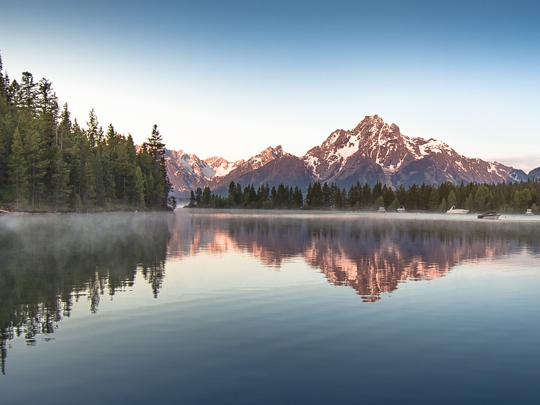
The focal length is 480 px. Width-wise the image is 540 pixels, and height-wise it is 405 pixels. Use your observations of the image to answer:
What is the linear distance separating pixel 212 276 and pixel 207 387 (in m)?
20.6

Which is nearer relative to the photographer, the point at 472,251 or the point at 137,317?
the point at 137,317

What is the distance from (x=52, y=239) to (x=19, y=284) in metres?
32.8

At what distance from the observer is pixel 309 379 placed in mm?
13572

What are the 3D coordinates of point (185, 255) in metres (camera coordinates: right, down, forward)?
(-8.35, 5.22, 46.57)

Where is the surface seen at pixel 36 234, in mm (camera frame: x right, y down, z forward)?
(-32796, 4488, 65604)

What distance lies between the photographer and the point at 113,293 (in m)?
25.7

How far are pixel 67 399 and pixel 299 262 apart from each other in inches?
1216

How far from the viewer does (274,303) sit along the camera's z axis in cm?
2422

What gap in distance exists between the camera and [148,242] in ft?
194

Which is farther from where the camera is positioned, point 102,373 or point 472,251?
point 472,251

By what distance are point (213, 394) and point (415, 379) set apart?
19.0 feet

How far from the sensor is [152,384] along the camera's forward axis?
12.9m

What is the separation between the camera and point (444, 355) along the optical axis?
1613 cm

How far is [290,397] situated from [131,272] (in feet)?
78.5

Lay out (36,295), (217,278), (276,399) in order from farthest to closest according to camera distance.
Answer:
(217,278), (36,295), (276,399)

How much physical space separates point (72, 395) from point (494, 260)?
1669 inches

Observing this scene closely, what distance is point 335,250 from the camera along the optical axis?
52510 millimetres

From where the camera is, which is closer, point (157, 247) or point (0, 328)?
point (0, 328)

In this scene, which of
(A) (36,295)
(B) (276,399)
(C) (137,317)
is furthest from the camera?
(A) (36,295)

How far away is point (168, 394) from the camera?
1232 cm

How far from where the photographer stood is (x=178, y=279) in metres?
31.6

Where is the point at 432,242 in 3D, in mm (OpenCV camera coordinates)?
(21967, 5479, 65655)
